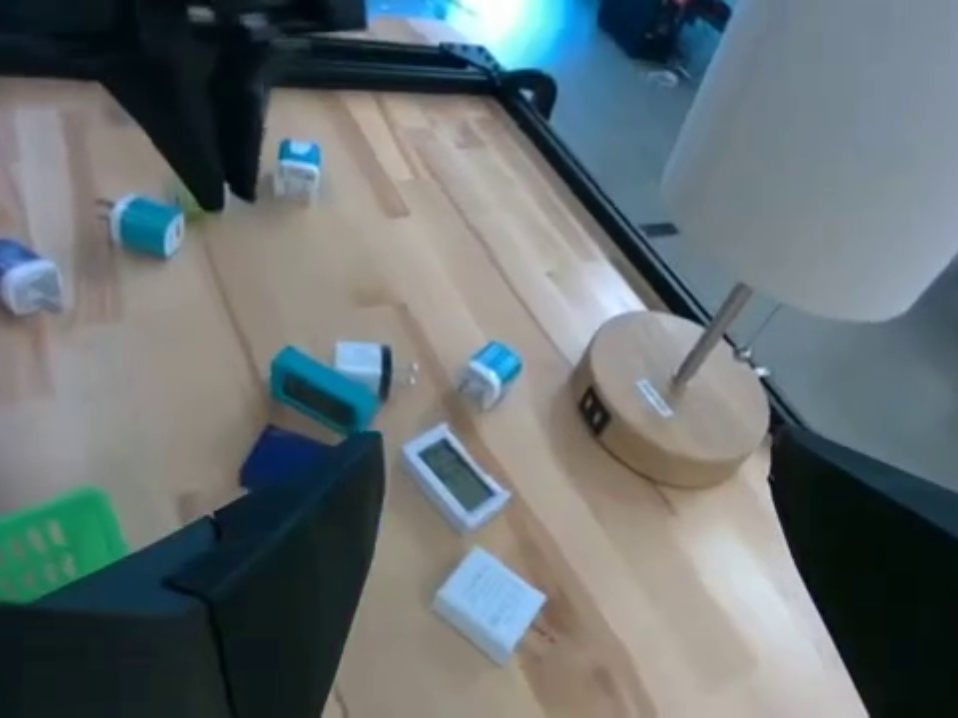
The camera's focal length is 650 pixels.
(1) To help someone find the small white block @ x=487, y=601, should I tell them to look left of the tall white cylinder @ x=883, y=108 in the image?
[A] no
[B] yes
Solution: [B]
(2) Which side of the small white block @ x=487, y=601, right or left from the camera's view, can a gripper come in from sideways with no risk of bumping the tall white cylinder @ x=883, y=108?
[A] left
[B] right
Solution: [A]
